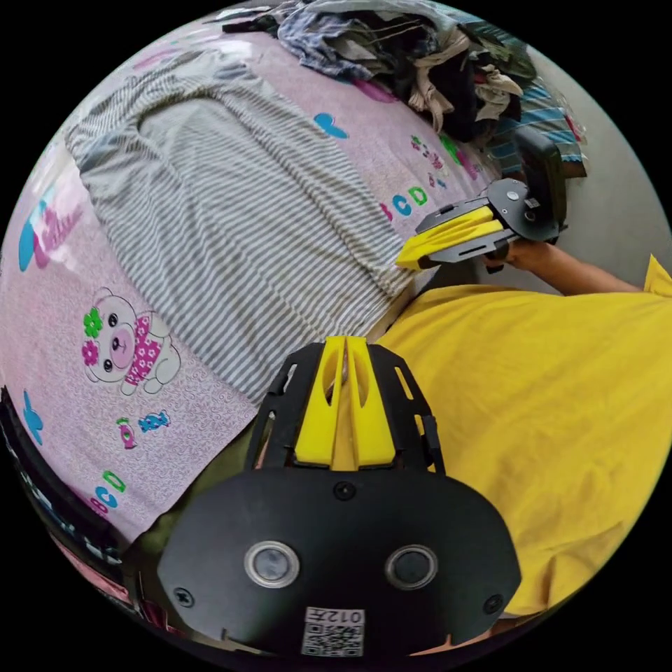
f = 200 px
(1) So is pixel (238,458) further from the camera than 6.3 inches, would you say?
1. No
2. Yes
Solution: 2
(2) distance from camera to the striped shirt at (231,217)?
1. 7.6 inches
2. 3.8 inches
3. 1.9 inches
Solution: 1
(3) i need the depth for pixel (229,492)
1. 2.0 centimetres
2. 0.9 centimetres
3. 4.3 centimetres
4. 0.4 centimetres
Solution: 3
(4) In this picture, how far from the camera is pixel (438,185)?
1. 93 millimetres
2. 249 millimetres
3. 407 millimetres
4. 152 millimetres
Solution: 3
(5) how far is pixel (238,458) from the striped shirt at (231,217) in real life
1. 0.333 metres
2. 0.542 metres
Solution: 1
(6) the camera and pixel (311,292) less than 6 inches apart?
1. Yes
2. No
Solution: 2
